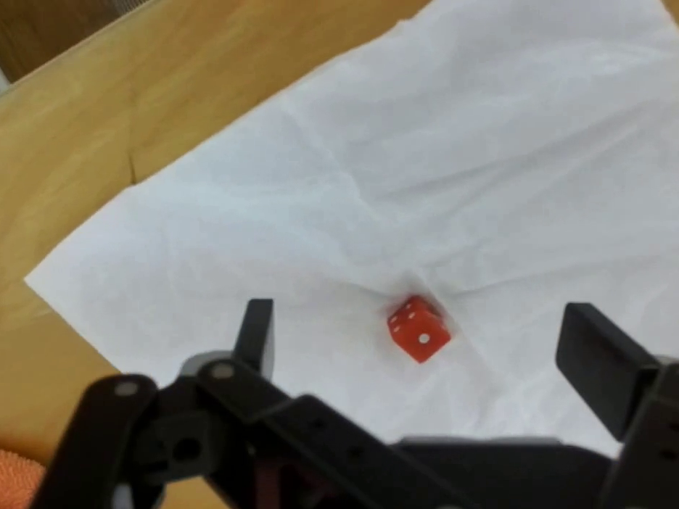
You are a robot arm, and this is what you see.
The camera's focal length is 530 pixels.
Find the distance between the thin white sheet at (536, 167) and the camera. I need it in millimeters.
The thin white sheet at (536, 167) has a depth from the camera of 175 millimeters.

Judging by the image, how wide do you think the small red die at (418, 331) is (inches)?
In reality, the small red die at (418, 331) is 0.7 inches wide.

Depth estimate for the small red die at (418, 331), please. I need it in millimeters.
The z-distance from the camera to the small red die at (418, 331) is 184 millimeters.

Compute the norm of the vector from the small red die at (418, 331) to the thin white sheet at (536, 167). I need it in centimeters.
Taking depth into account, the small red die at (418, 331) and the thin white sheet at (536, 167) are 6.7 centimeters apart.

